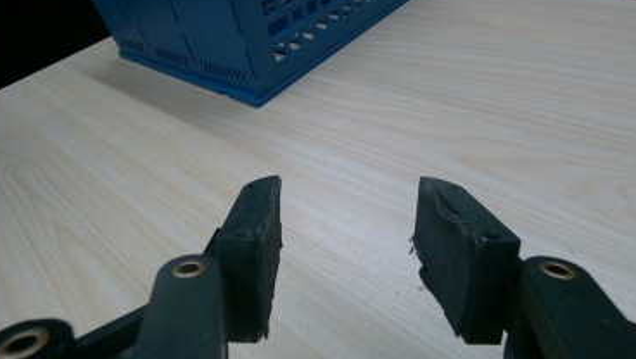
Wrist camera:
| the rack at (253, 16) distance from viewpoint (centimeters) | 26.6 |
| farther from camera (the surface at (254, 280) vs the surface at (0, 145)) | surface at (0, 145) |
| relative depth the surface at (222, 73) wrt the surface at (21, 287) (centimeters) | 11.0 |
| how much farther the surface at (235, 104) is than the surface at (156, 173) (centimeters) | 5.0 |
